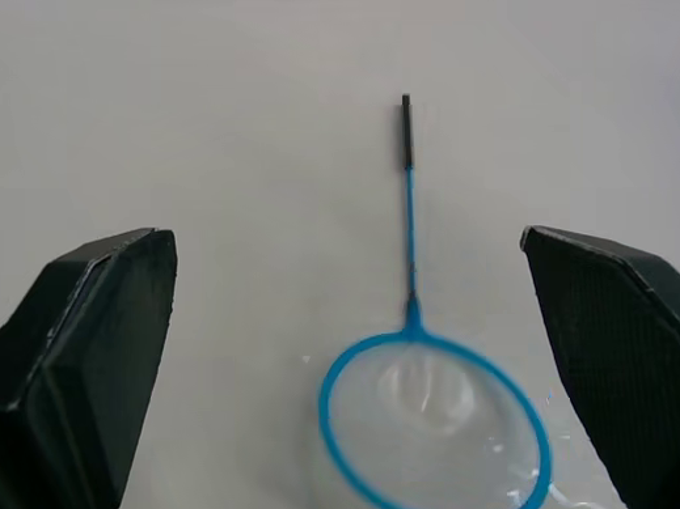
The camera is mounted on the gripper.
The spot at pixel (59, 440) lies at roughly 5.9 cm from the camera.
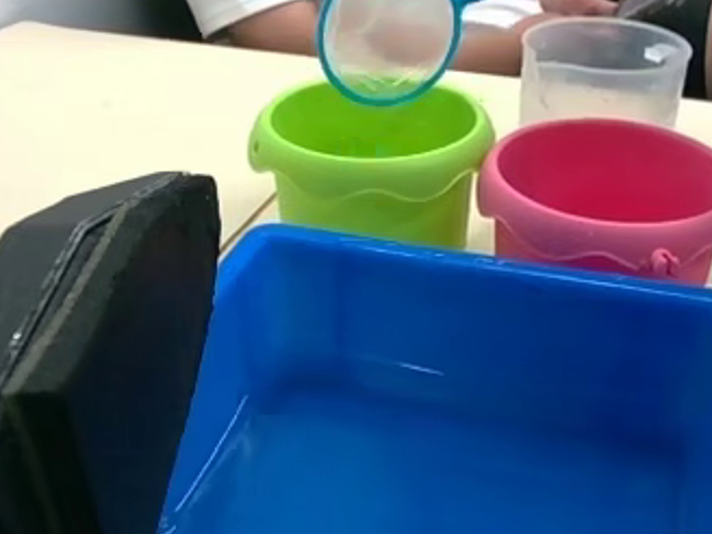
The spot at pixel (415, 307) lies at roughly 32.4 cm from the camera.
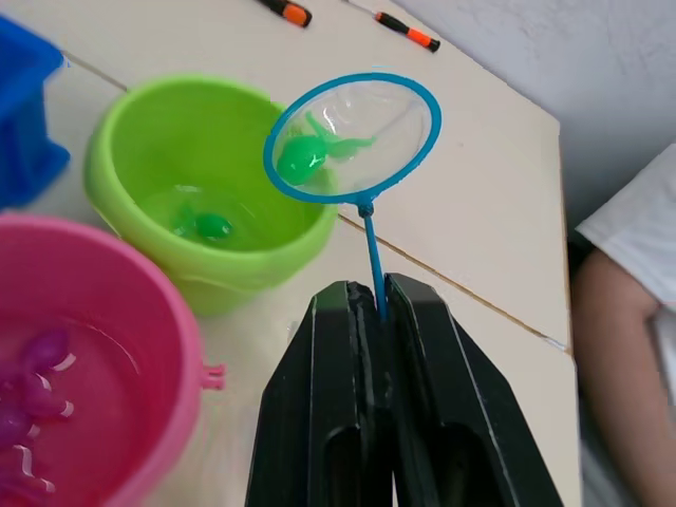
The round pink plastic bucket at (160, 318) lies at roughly 15.8 cm from the camera.
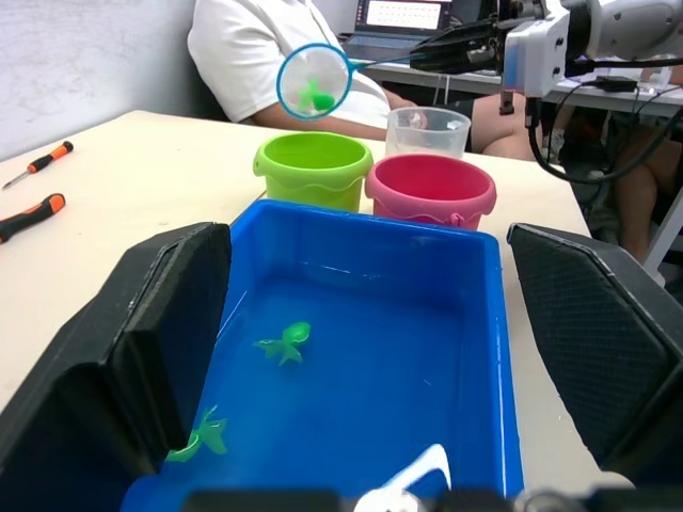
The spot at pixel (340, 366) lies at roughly 27.8 cm from the camera.
